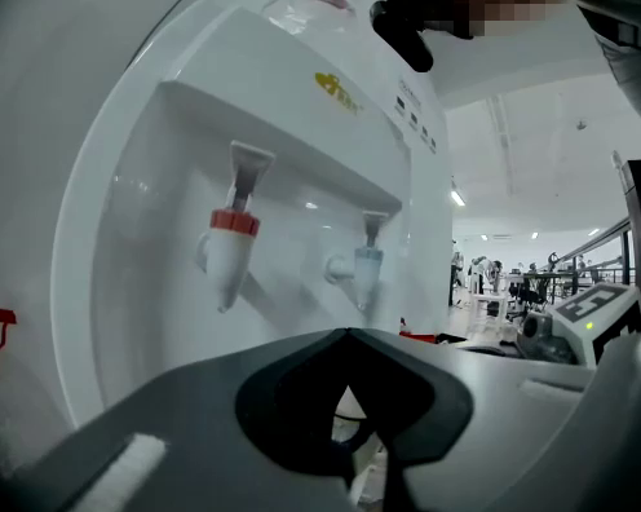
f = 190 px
1. For this image, determine the depth of the red tap at x=230, y=246. Use centimetres. A rough figure will do. Format: JSON
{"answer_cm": 8}
2. am i right that pixel x=336, y=176 is further from camera than pixel x=358, y=243
Format: JSON
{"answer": false}
3. Looking at this photo, what's the depth of pixel x=315, y=264 (centimetres)? A rough figure will do. Format: JSON
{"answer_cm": 17}
4. I'd like the distance from the camera to pixel x=216, y=194. Use centimetres. A rough figure will do. Format: JSON
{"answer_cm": 12}
5. distance the red tap at x=230, y=246 and pixel x=336, y=176
Use centimetres. A rough figure will do. Format: JSON
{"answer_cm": 12}
6. Looking at this photo, what's the depth of pixel x=221, y=325 (centimetres)? A rough figure will do. Format: JSON
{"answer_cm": 13}
7. I need to know which is nearer the camera, pixel x=188, y=360 or pixel x=220, y=220. Format: JSON
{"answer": "pixel x=220, y=220"}
8. What's the length of the vector from pixel x=188, y=360 to pixel x=220, y=220 (centimetres)? A rough figure will do. Format: JSON
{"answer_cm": 10}
